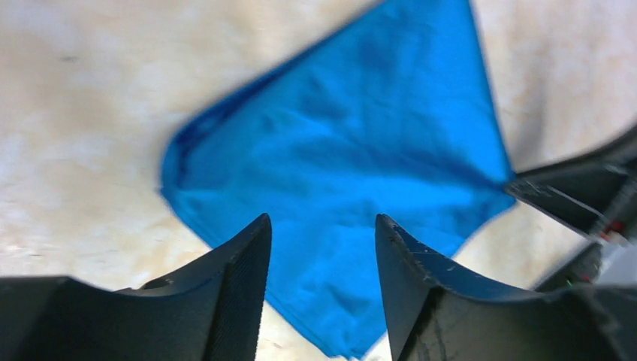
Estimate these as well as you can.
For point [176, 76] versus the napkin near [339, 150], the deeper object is the napkin near [339, 150].
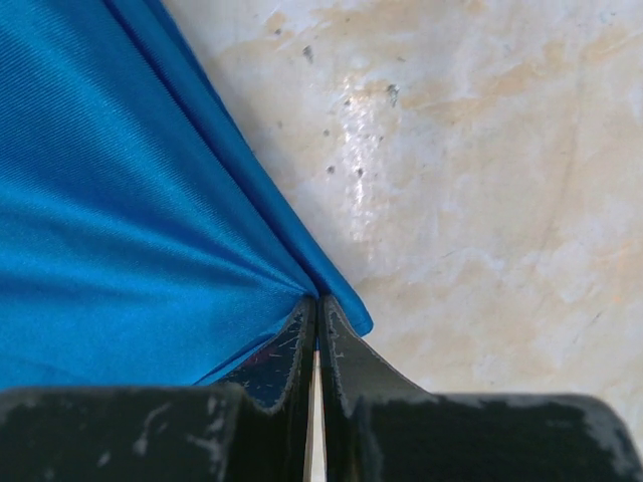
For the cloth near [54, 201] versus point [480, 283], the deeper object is point [480, 283].
